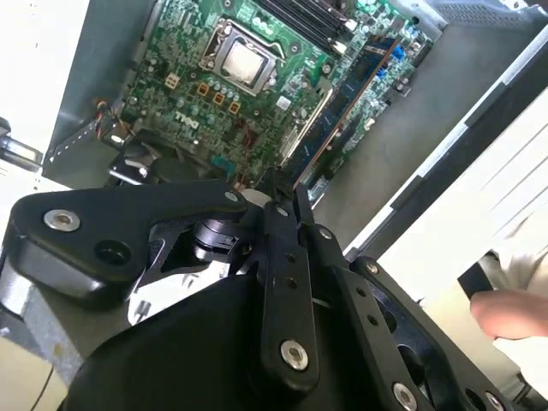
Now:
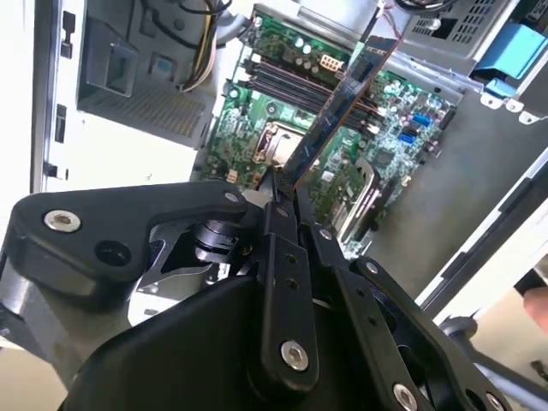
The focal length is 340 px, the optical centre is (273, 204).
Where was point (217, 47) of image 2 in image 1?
out of view
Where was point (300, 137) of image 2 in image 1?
[257, 45]
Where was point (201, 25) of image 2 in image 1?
out of view
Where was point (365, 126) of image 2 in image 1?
[331, 43]
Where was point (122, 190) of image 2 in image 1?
on the gripper
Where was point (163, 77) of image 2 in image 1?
out of view
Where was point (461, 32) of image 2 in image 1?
out of view
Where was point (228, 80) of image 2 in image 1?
out of view
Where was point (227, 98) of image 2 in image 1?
out of view
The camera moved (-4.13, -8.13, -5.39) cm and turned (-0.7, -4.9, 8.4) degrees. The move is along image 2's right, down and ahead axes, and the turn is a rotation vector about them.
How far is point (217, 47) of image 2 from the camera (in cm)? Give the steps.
In image 1: out of view, so can't triangulate
Estimated depth ≈ 33.7 cm
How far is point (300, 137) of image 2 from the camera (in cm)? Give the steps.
In image 1: (257, 45)
Lens distortion: small
With the camera's turn undone = (257, 45) rotated by (0.7, 4.9, -8.4) degrees = (263, 42)
Parallax in y = 42 − 137 = -95 px
Pixels from centre = 42 − 204 = -162 px
Depth = (focal length × move down − pixels from centre × move ahead) / parallax = (340 × (-8.13) − (-162) × (-5.39)) / (-95) = (-2764.2 − 873.18) / (-95) = -3637.38 / (-95) = 38.3 cm
